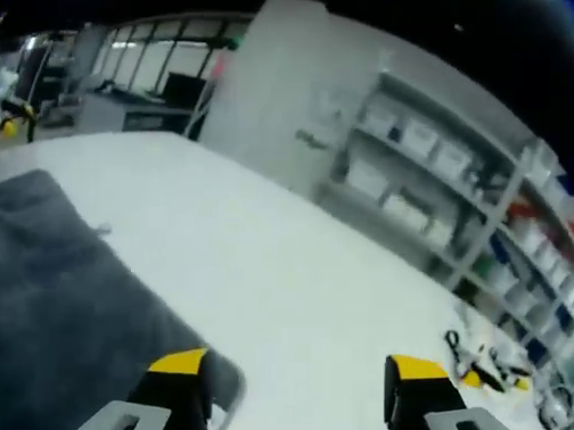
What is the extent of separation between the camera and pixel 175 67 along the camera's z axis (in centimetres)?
352.4

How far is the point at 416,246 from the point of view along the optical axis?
7.660 feet

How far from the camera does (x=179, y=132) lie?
2.66m

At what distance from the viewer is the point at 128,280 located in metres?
0.28

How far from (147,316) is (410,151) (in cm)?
195.9

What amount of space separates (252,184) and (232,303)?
1.978 ft

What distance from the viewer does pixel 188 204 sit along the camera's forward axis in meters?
0.56

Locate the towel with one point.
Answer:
[38,304]

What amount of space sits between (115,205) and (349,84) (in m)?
2.58

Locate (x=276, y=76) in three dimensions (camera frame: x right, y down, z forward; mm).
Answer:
(-128, -1636, 2522)

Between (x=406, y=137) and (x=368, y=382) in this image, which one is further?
(x=406, y=137)

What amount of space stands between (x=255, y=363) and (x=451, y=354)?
0.53 m

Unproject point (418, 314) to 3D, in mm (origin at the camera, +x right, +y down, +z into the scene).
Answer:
(367, 266, 561)

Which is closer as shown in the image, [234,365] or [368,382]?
[234,365]

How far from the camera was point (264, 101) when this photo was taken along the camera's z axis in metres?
2.64

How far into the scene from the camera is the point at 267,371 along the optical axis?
264 mm

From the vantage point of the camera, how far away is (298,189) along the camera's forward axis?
2.74m

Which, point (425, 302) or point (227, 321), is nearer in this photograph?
point (227, 321)
